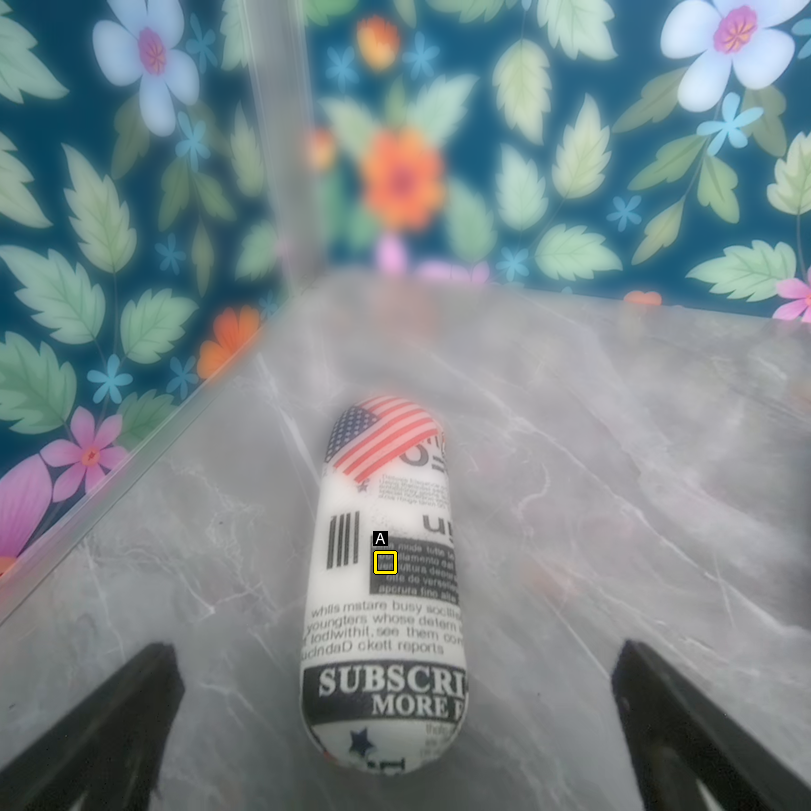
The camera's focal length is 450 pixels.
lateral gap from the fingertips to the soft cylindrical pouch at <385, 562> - 0.7cm to the left
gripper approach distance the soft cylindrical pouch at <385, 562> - 6.6cm
